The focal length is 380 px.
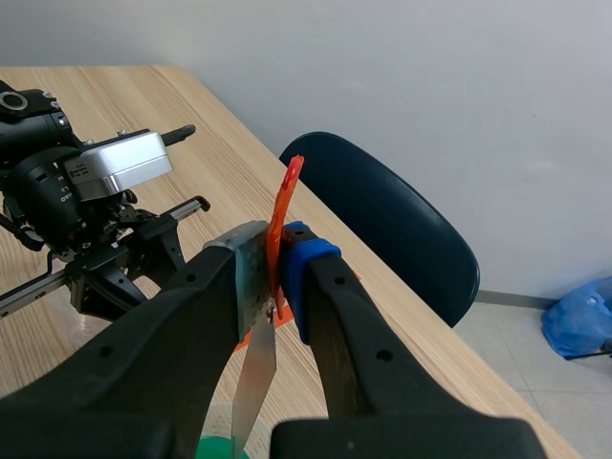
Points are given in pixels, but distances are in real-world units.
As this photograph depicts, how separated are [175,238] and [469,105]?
95.6 cm

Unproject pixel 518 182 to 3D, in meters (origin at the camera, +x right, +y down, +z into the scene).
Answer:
(0.676, -0.147, 1.214)

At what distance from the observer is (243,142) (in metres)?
0.73

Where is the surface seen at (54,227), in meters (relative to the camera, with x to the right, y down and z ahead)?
(-0.162, 0.000, 0.233)

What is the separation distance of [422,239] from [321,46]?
524 millimetres

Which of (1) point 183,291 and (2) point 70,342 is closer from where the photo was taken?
(1) point 183,291

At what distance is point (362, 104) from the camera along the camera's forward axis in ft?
3.19

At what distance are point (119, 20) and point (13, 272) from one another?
618mm

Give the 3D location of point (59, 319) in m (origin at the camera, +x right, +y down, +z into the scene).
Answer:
(-0.266, 0.098, 0.390)

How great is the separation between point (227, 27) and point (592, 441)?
1857 millimetres

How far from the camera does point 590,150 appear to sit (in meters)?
1.15

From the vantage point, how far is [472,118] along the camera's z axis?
3.371ft

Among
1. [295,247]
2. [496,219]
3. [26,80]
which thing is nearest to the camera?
[295,247]

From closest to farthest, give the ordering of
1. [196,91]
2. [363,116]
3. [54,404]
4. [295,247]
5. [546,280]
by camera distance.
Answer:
[54,404] < [295,247] < [196,91] < [363,116] < [546,280]

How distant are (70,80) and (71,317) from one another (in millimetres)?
518

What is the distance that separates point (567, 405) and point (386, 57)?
1525mm

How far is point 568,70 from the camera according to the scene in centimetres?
95.1

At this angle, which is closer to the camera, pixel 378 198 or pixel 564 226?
pixel 378 198

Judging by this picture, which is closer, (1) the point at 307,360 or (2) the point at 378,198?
(1) the point at 307,360

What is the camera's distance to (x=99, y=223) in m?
0.25

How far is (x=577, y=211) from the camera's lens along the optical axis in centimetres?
133.8

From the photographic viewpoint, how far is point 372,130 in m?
1.03

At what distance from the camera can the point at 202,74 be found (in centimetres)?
88.0
